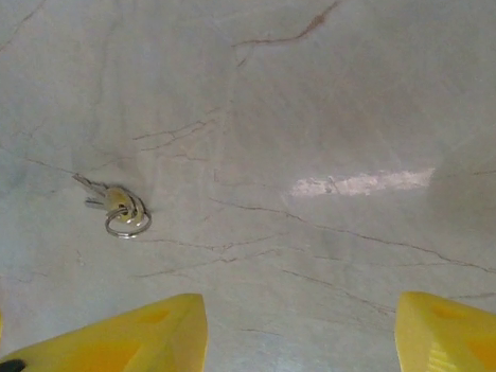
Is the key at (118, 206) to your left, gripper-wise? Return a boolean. true
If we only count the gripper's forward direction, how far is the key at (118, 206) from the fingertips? ~6.4 cm
